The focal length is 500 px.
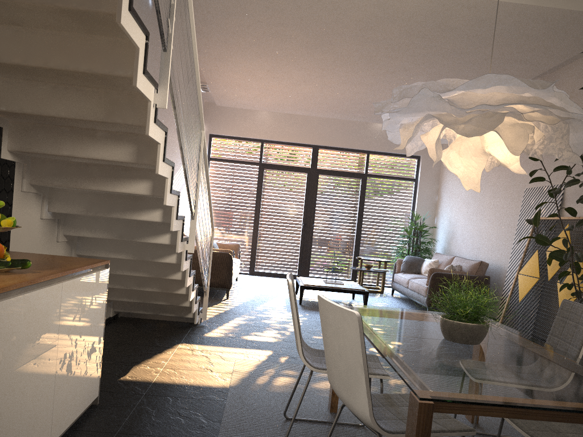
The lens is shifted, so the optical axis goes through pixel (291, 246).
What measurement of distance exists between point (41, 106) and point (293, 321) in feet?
5.63

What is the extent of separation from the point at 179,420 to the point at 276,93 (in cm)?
689

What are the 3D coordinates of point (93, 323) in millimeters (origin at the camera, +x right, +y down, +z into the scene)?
(-1120, 437, 2853)

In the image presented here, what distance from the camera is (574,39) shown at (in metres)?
5.30

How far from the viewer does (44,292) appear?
7.11 ft

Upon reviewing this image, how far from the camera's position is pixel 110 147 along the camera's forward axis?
2.90m

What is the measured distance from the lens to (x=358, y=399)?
1928mm

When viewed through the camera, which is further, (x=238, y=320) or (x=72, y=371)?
(x=238, y=320)

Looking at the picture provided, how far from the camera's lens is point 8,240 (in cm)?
299

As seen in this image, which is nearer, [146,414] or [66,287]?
[66,287]

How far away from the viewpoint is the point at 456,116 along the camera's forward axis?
2202 mm

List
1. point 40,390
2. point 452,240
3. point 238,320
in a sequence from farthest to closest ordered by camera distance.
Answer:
point 452,240
point 238,320
point 40,390

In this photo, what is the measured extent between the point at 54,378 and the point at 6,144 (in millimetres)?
1391

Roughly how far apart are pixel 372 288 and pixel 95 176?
26.0ft

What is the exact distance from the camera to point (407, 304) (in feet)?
28.5

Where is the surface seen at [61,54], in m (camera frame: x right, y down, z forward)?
(-1.05, -0.87, 2.29)

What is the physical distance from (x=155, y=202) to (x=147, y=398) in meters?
1.31

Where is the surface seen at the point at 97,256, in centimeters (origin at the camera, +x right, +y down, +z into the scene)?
(-157, 8, 409)

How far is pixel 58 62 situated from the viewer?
2.29m

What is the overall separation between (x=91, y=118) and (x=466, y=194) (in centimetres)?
795

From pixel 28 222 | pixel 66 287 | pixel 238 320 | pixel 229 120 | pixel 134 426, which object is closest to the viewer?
pixel 66 287

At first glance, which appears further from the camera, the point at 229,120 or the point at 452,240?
the point at 229,120

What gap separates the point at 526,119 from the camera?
2.17 meters
